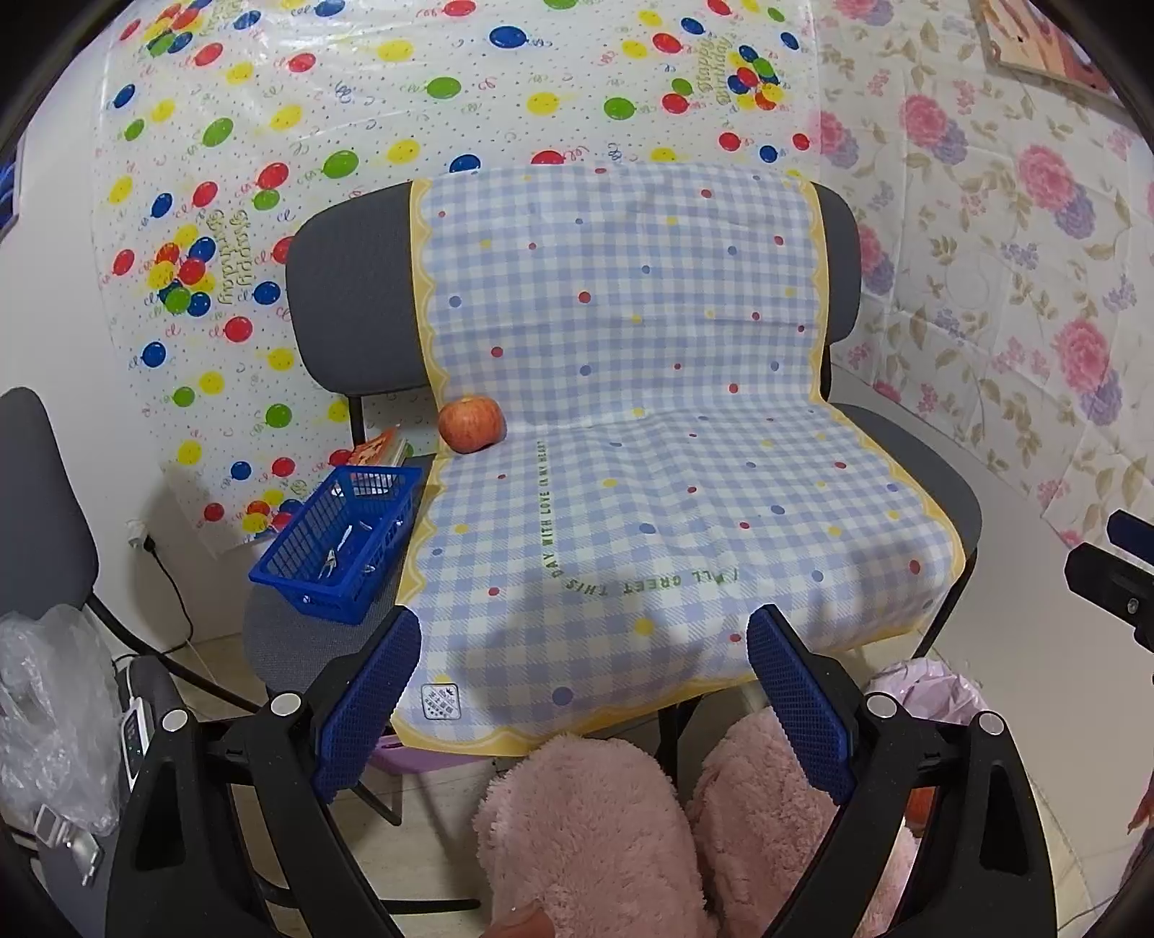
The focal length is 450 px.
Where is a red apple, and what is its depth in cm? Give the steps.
Position in the image: (470, 425)
Opposite edges: (440, 435), (501, 411)
Span in pixels = √((501 − 440)² + (435 − 411)²) = 66 px
True span ≈ 8.2 cm
Depth = focal length × true span ÷ span in pixels = 450 × 8.2 ÷ 66 = 55.9 cm
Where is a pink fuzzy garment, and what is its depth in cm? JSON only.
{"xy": [583, 832], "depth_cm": 22.6}
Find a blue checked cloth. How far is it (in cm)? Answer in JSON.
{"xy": [671, 480], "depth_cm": 45.2}
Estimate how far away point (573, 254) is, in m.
0.488
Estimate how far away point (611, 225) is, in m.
0.483
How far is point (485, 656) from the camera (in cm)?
31.0
